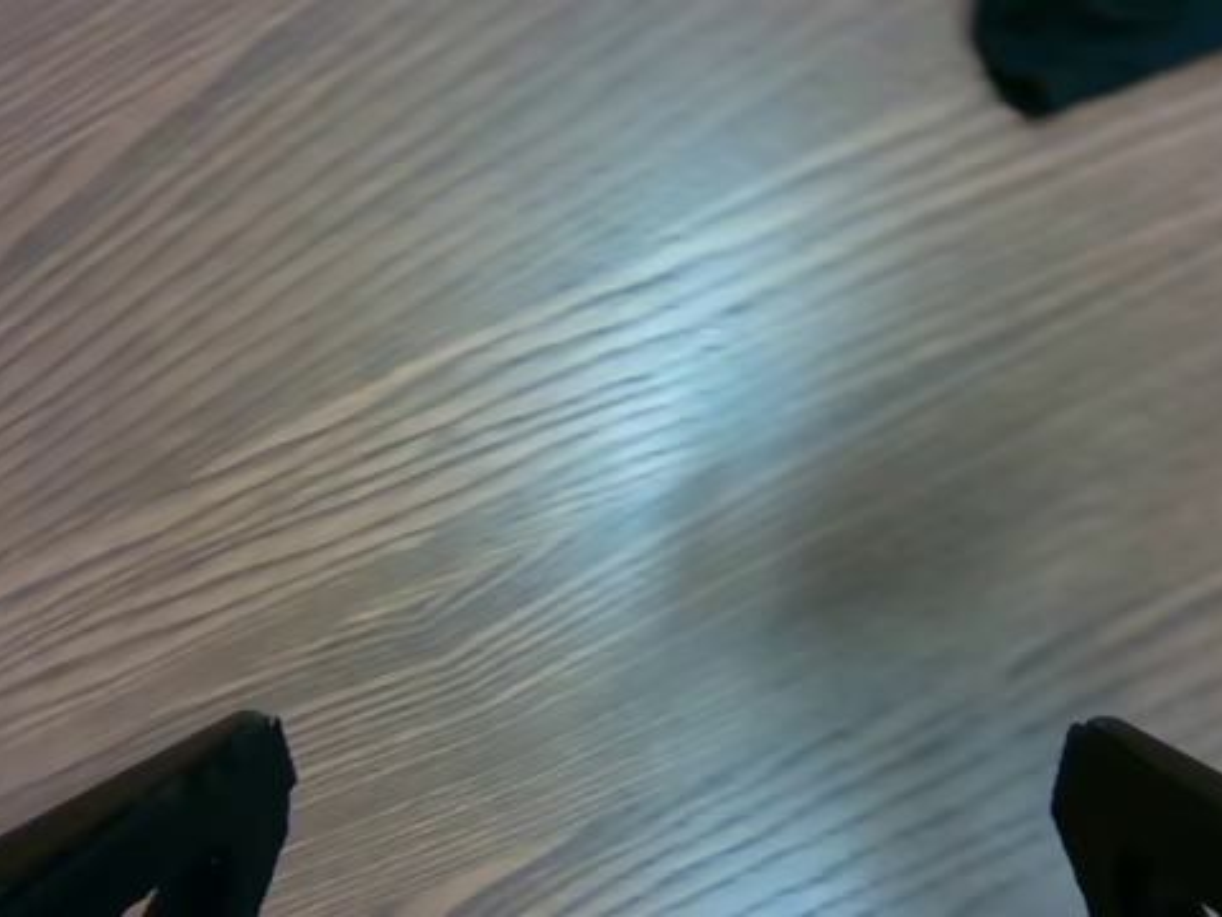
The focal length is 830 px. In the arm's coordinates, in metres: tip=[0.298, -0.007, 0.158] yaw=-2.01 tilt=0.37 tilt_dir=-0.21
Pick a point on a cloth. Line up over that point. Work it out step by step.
Cloth: pixel (1067, 49)
Where the gripper would land: (722, 530)
Error right in the picture: about 0.099 m
Error up in the picture: about 0.143 m
Picture right, in the arm's axes = (cos(yaw), sin(yaw)) = (cos(-2.01), sin(-2.01)) = (-0.425, -0.905)
Picture up, in the arm's axes = (-sin(yaw), cos(yaw)) = (0.905, -0.425)
Move = error right * picture right + error up * picture up = 0.099 * (-0.425, -0.905) + 0.143 * (0.905, -0.425) = (0.087, -0.150) m
Goal = tip + move = (0.298, -0.007) + (0.087, -0.150) = (0.385, -0.157) m
Distance to move = sqrt(0.087^2 + (-0.150)^2) = 0.173 m
Already lined up (within 0.02 m)? 0.173 >= 0.02, so no
